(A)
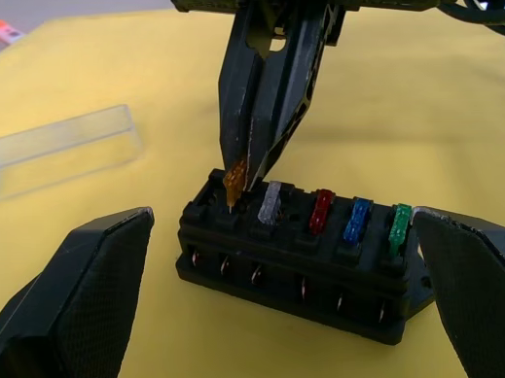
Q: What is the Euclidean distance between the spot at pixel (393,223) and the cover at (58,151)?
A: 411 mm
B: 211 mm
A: B: 211 mm
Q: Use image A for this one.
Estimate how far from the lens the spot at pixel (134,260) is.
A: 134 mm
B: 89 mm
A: B: 89 mm
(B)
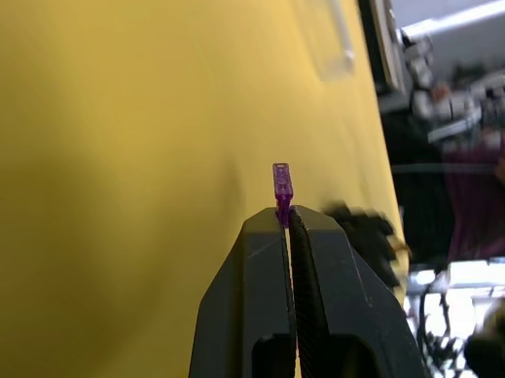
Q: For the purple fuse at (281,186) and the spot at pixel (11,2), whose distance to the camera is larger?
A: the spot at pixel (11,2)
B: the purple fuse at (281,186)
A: B: the purple fuse at (281,186)
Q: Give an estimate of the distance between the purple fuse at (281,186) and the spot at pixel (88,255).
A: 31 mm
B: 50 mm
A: B: 50 mm
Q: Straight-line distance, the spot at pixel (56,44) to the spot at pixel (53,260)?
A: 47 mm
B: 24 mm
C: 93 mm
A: A: 47 mm
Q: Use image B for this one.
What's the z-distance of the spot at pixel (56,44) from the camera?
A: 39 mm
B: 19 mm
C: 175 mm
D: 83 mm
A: D: 83 mm
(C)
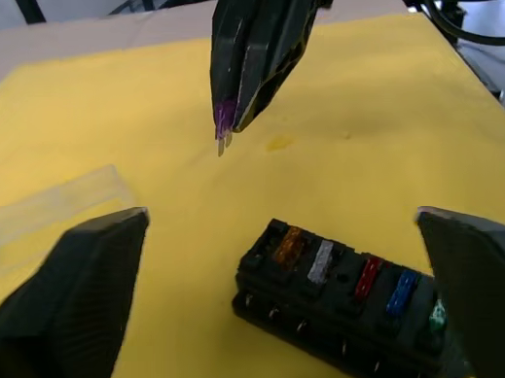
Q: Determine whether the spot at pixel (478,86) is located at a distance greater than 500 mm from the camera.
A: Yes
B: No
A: B: No
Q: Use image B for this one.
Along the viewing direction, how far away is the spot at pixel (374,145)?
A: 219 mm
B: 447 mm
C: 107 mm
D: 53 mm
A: B: 447 mm
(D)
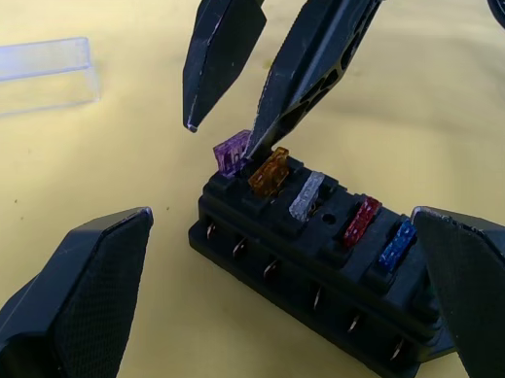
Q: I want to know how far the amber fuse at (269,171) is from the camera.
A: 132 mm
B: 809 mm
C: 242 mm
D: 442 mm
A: A: 132 mm
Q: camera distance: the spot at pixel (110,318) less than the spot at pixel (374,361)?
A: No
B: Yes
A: B: Yes
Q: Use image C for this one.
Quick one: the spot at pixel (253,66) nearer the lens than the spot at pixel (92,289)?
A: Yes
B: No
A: B: No
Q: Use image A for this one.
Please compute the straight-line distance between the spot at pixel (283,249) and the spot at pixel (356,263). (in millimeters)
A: 26 mm
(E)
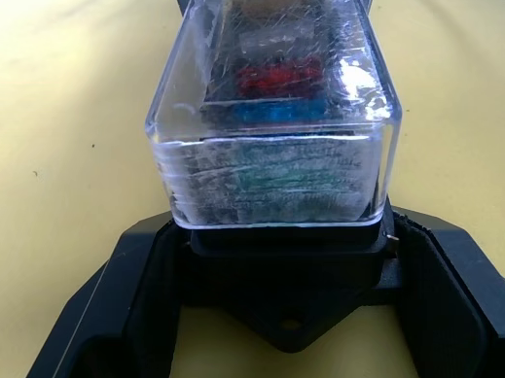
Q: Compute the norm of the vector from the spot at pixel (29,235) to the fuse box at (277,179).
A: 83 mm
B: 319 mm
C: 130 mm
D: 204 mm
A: A: 83 mm
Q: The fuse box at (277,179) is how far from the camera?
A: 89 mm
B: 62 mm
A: B: 62 mm
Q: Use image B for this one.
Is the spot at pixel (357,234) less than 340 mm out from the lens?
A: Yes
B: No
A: A: Yes
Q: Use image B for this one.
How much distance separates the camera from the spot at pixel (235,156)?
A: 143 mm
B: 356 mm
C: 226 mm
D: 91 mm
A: A: 143 mm
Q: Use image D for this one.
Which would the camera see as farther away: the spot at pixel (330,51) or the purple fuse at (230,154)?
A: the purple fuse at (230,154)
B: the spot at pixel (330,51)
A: A: the purple fuse at (230,154)
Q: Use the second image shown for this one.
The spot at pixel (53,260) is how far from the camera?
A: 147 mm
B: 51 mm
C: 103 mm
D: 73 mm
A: D: 73 mm
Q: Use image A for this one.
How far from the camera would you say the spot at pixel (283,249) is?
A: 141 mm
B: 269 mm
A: A: 141 mm
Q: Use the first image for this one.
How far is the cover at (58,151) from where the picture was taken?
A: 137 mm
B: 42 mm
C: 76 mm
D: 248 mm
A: D: 248 mm
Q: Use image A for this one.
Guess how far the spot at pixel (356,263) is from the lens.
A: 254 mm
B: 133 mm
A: B: 133 mm
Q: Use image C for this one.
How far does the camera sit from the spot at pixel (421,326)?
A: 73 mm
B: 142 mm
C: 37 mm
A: B: 142 mm
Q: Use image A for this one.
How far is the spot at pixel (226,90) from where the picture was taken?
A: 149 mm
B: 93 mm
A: A: 149 mm
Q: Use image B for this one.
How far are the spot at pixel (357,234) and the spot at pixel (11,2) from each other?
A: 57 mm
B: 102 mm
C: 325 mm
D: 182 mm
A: D: 182 mm
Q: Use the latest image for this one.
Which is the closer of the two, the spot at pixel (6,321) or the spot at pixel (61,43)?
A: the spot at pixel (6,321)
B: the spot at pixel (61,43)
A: A: the spot at pixel (6,321)
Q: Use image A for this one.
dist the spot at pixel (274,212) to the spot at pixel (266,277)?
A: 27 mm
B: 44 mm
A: A: 27 mm
